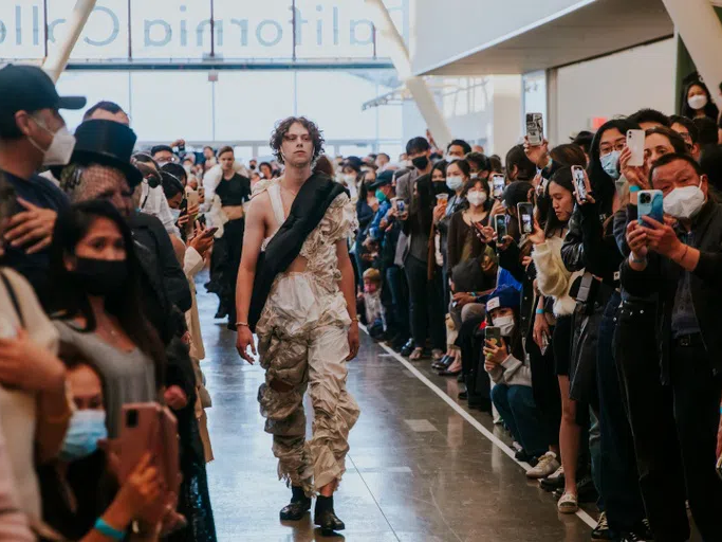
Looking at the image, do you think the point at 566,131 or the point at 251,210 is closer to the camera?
the point at 251,210

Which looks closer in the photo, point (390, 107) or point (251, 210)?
point (251, 210)

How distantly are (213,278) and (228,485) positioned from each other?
7.77 meters

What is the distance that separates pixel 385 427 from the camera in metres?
8.16

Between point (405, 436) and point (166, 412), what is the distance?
5278 millimetres

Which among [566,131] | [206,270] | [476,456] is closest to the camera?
[476,456]

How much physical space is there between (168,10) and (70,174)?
1017 inches

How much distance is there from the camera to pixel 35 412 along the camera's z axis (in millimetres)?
2115

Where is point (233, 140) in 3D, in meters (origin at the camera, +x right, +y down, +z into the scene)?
(-3.25, -3.31, 31.28)

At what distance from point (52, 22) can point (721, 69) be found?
2186 centimetres

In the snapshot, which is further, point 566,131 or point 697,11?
point 566,131

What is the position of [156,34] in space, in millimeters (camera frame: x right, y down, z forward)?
(-4672, -5410, 28237)

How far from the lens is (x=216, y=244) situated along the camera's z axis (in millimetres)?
14053

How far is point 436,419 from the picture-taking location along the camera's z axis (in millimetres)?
8428

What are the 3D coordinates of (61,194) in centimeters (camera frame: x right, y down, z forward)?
(-73, -19, 303)

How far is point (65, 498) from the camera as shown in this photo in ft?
7.63

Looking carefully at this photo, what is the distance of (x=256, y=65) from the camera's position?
2901 centimetres

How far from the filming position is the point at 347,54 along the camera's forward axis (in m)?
28.4

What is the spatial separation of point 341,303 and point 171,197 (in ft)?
4.44

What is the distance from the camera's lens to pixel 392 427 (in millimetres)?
8163

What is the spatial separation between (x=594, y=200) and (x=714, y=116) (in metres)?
3.31

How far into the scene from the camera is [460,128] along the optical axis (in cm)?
2565

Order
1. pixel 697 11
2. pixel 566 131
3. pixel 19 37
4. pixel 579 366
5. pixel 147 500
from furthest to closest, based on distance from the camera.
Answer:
pixel 19 37 → pixel 566 131 → pixel 697 11 → pixel 579 366 → pixel 147 500
